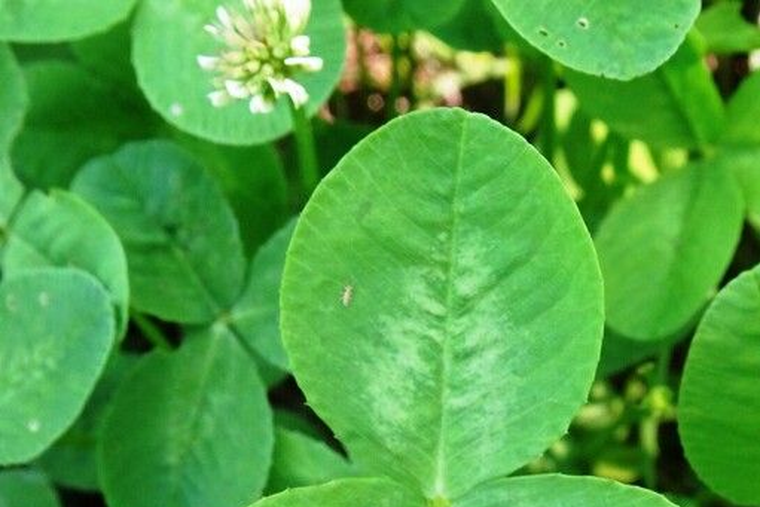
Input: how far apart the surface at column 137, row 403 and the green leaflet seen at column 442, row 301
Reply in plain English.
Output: It comes to 36 mm.
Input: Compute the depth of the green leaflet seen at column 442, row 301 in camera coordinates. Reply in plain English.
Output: About 132 mm.
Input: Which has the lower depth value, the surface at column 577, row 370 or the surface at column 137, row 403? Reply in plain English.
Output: The surface at column 577, row 370, I think.
